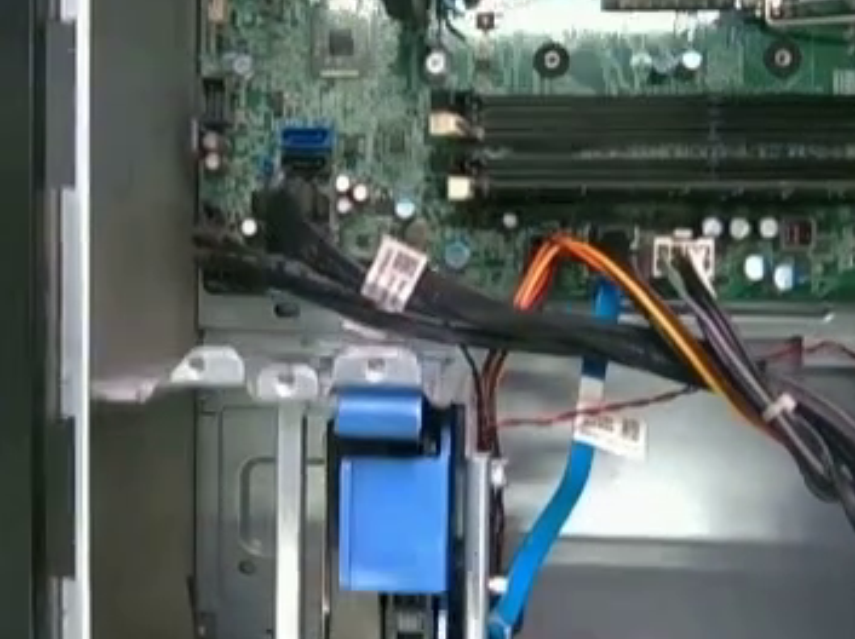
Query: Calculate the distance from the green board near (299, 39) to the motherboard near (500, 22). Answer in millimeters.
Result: Around 69 millimeters, point to point.
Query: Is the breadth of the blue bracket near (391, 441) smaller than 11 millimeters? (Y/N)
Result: N
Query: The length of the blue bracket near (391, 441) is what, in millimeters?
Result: Looks like 41 millimeters.
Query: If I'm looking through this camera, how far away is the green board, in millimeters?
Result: Its depth is about 332 millimeters.
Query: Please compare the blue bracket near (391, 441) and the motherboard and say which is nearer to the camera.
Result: I'd say the blue bracket.
